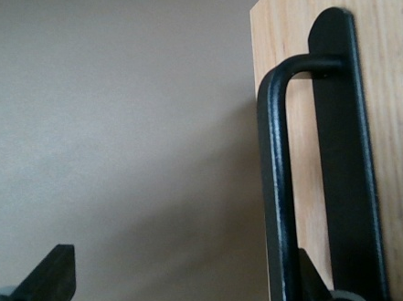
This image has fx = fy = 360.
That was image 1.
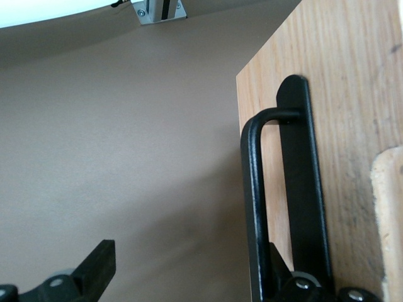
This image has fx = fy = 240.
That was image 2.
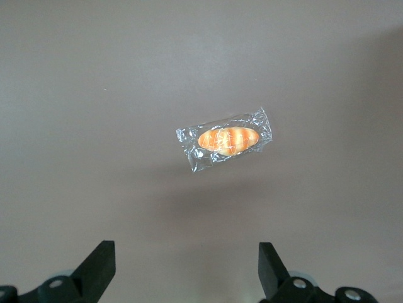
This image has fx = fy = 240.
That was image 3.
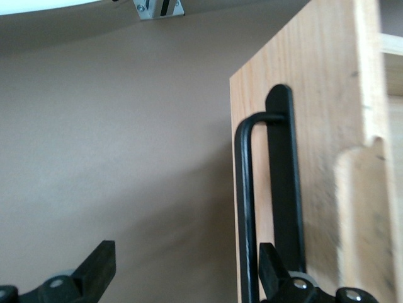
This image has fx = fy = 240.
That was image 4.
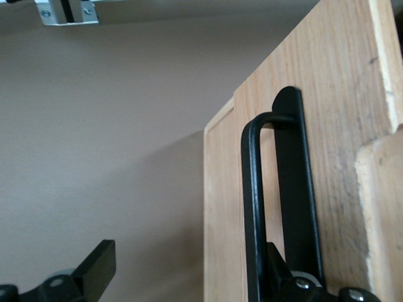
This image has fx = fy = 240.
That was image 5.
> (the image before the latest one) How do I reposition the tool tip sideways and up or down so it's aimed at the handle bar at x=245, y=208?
3.6 cm to the right / 2.5 cm up
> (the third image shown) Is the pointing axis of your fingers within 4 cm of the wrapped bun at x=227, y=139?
No
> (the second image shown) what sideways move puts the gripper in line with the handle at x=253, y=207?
3.6 cm to the right
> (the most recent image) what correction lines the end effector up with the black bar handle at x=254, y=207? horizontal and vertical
3.9 cm to the right / 3.0 cm up
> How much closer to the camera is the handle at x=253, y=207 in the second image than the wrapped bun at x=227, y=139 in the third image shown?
42.3 cm
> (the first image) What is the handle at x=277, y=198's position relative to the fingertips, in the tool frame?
3.7 cm to the right / 3.3 cm up / 4.0 cm back
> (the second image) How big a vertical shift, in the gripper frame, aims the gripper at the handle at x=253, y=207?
3.3 cm up
